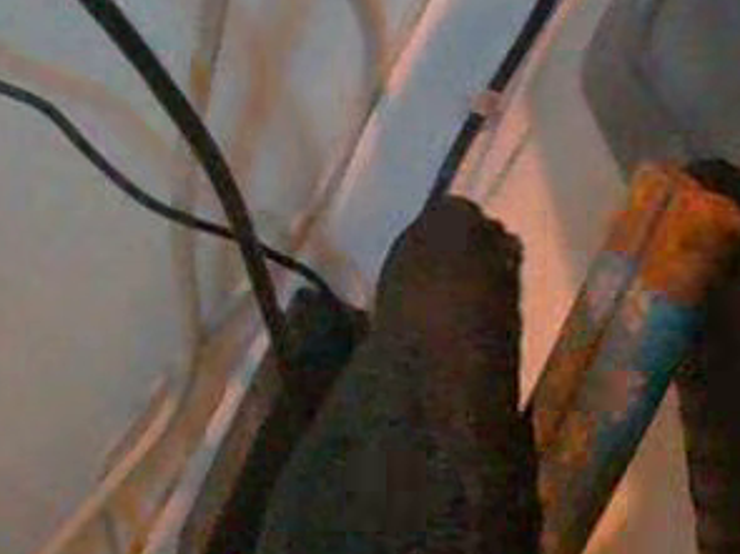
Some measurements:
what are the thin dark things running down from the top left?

black cables or cords

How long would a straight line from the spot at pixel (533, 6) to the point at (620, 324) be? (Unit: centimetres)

26.8 cm

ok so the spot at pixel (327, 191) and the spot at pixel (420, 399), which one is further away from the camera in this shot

the spot at pixel (327, 191)

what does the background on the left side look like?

it's a plain, pale greyish surface with blurry tan streaks across it.

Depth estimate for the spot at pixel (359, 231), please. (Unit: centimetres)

38.4 cm

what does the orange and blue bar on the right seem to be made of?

rusty metal with worn paint

